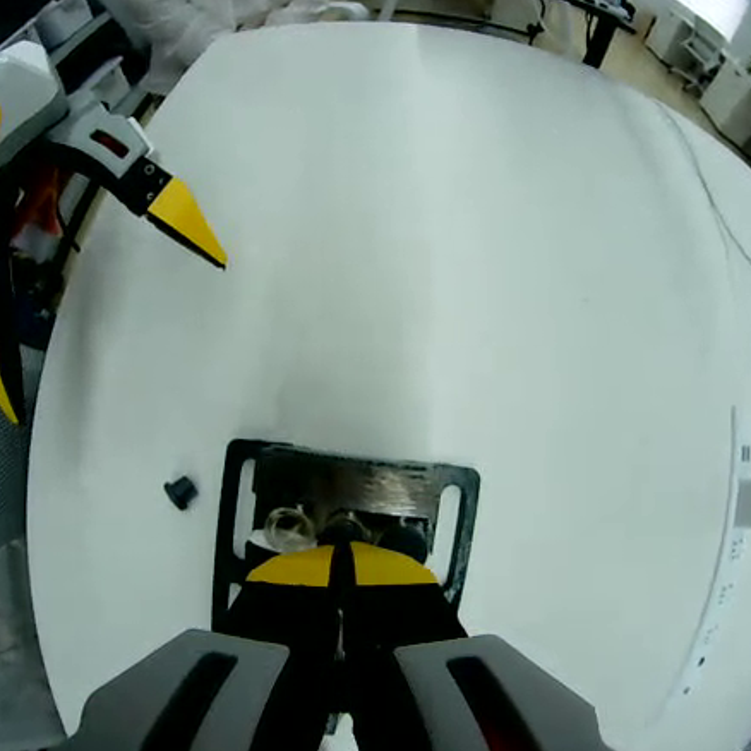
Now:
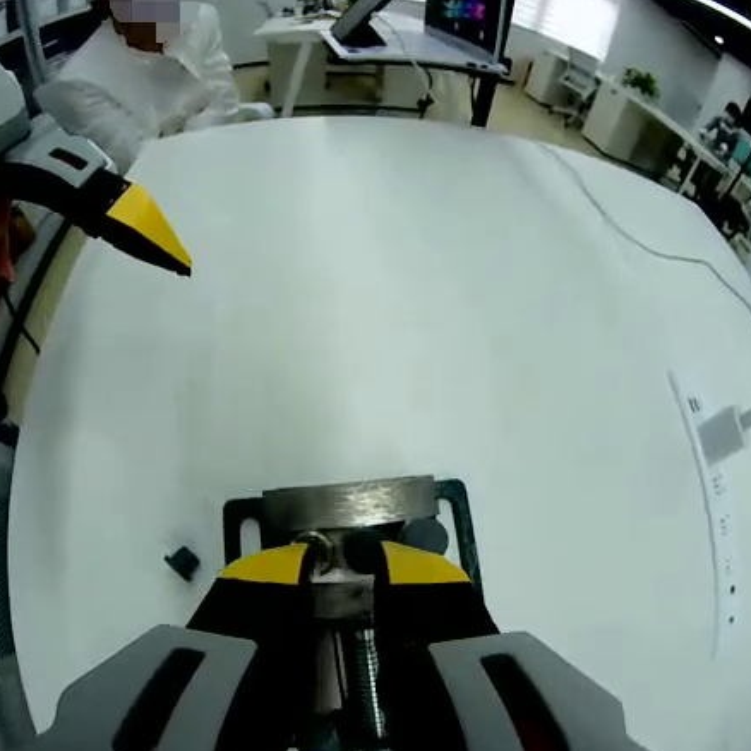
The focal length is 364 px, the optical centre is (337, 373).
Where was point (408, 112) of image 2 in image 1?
[517, 34]
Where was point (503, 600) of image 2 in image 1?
[480, 603]
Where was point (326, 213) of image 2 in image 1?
[401, 133]
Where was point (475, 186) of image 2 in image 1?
[578, 133]
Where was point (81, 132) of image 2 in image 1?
[145, 29]
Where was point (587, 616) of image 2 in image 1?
[554, 641]
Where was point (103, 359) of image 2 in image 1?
[139, 272]
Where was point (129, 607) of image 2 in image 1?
[133, 524]
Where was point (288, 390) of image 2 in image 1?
[321, 332]
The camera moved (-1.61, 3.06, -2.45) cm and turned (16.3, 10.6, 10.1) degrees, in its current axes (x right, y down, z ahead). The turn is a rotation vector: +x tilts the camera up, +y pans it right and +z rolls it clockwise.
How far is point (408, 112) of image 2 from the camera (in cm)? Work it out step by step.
Match in image 1: (517, 34)
Lens distortion: too large to triangulate
Depth ≈ 225.6 cm
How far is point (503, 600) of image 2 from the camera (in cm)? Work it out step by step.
Match in image 1: (480, 603)
Lens distortion: too large to triangulate
Depth ≈ 16.5 cm
